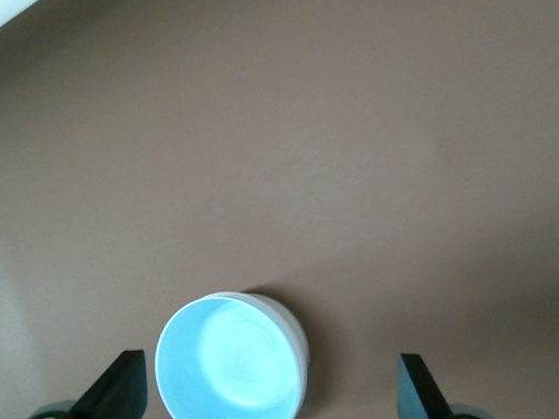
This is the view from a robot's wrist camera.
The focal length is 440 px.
Q1. Distance of the spot at pixel x=424, y=275 from the lens? I need it in meters. Round it. Return JSON.
A1. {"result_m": 0.33}

Q2. What depth would a depth sensor at the camera report for the spot at pixel x=132, y=221? I need it in meters. Round it. Return JSON.
A2. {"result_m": 0.42}

Q3. depth of the spot at pixel x=214, y=195
I need it in meters. Round it. Return JSON.
A3. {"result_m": 0.39}

Q4. For the log: distance between the spot at pixel x=132, y=221 and the spot at pixel x=258, y=147? I need it in meters. Round it. Return JSON.
A4. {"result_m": 0.15}

Q5. how much further is the spot at pixel x=102, y=28 than the spot at pixel x=258, y=147 from the cam
I need it in meters. Round it. Return JSON.
A5. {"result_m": 0.06}

Q6. Please report the distance between the lens and the spot at pixel x=11, y=50. I need it in meters. Round it. Return JSON.
A6. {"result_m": 0.48}

Q7. How far do you reckon the spot at pixel x=424, y=275 is from the spot at pixel x=216, y=252? I need it in meters. Round it. Return JSON.
A7. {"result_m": 0.18}

Q8. I'm wondering how far the spot at pixel x=214, y=195 is from the spot at pixel x=11, y=50. I need it in meters. Round it. Return JSON.
A8. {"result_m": 0.29}

